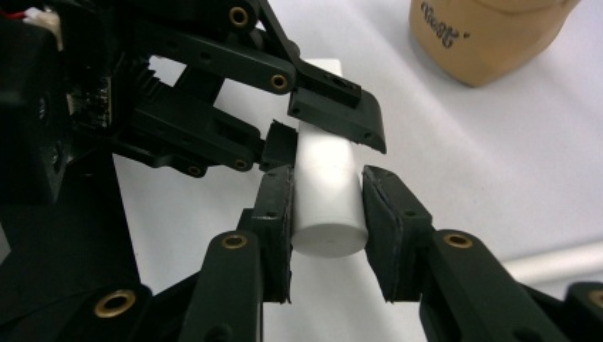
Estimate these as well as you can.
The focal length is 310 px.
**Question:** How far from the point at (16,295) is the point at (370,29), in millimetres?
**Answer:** 302 millimetres.

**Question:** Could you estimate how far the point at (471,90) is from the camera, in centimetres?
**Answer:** 19.4 centimetres.

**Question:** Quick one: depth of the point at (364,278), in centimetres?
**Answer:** 16.7 centimetres.

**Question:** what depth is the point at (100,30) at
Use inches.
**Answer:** 3.5 inches.

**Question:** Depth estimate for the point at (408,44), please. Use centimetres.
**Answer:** 21.4 centimetres.

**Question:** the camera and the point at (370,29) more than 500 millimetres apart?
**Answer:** Nope.

